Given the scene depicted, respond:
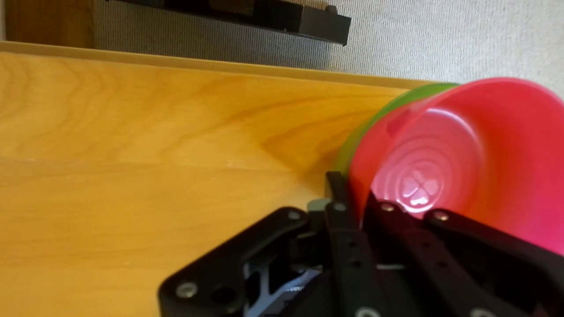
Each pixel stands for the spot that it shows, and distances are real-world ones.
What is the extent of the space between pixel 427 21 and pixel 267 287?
116.4 cm

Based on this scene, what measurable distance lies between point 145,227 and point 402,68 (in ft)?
3.41

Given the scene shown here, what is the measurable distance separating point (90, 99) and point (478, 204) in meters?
0.26

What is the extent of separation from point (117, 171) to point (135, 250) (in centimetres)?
6.0

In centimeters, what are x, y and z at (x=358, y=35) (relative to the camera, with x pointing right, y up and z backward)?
(23.6, 39.7, -102.7)

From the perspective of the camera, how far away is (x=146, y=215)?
23.3 cm

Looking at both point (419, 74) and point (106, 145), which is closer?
point (106, 145)

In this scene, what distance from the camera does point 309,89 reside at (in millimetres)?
233

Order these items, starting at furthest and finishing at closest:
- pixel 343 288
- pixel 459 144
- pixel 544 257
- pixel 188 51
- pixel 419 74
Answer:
pixel 419 74
pixel 188 51
pixel 459 144
pixel 544 257
pixel 343 288

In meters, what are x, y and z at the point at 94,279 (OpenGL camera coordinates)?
(-0.138, -0.088, -0.236)

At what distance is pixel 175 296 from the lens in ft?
0.27

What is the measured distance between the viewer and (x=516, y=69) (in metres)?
1.14

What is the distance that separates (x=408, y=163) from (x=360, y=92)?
0.223 ft

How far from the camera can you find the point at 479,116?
0.602 ft

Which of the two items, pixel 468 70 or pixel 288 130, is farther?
pixel 468 70

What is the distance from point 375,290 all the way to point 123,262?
0.714ft

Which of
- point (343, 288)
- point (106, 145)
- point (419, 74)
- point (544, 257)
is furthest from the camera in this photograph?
point (419, 74)

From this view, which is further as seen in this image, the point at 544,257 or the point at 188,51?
the point at 188,51

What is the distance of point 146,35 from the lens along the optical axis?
942mm

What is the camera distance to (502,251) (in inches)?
3.95

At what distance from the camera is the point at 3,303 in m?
0.23

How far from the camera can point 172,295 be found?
0.08 meters

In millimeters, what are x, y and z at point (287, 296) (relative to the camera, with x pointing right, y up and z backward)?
(1, -48, -114)
